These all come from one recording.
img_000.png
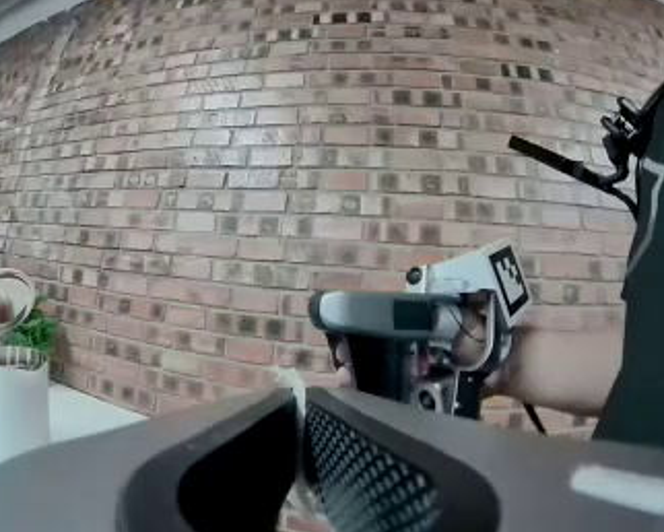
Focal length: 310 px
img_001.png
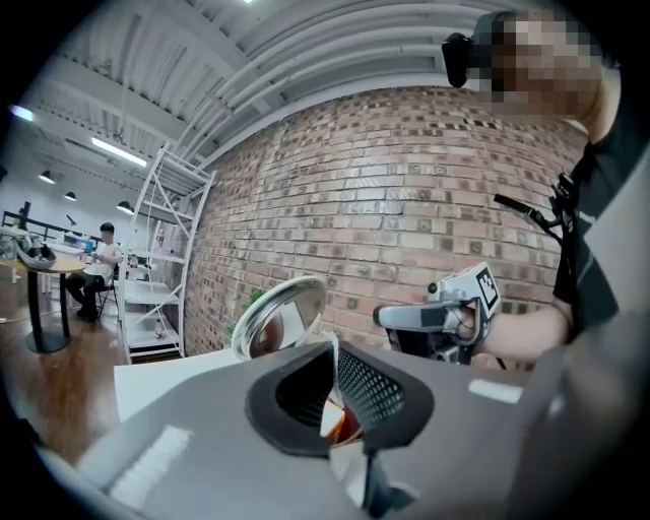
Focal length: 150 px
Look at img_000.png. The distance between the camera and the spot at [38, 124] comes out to 808 millimetres.
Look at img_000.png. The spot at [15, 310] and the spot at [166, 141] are 595 millimetres apart.
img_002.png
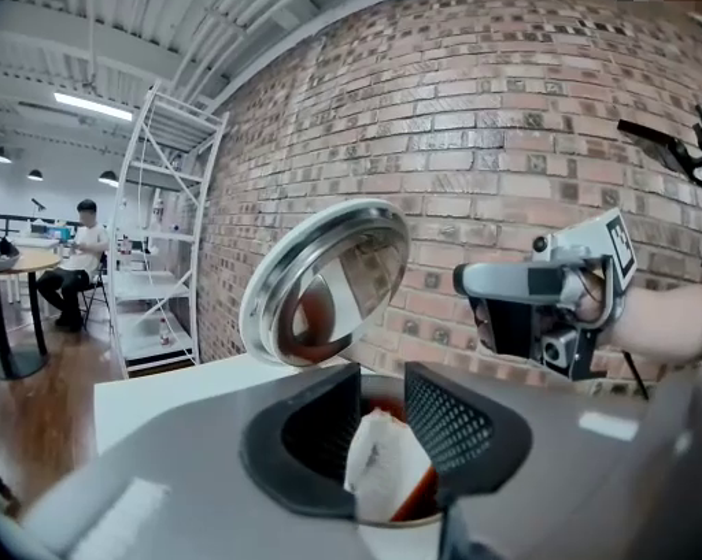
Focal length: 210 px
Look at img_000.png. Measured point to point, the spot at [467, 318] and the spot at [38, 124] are 1479 millimetres apart.
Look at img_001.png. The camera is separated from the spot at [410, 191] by 504 millimetres.
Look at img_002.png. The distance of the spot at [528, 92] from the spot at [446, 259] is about 503 millimetres.
